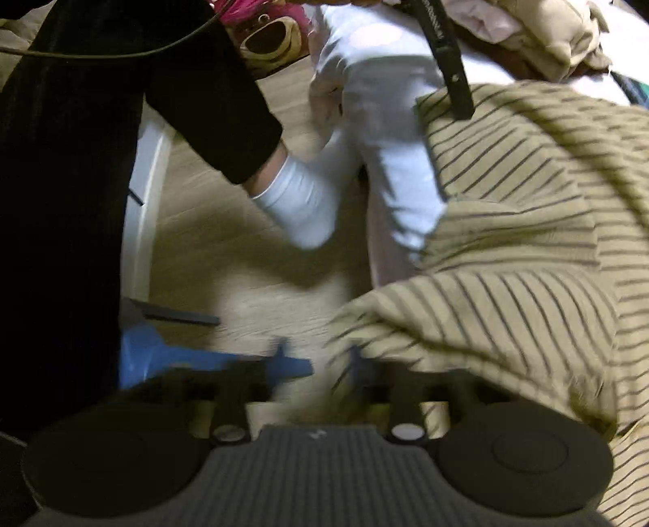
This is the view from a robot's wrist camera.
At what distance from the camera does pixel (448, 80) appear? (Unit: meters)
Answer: 0.170 meters
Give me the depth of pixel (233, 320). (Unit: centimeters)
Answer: 88.1 centimeters
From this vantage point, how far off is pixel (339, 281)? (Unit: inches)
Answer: 31.9 inches
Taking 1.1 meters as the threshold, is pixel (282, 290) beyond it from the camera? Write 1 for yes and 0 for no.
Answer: 0
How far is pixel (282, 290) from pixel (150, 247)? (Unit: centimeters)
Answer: 64.3 centimeters
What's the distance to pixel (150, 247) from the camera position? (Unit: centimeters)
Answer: 108.7 centimeters
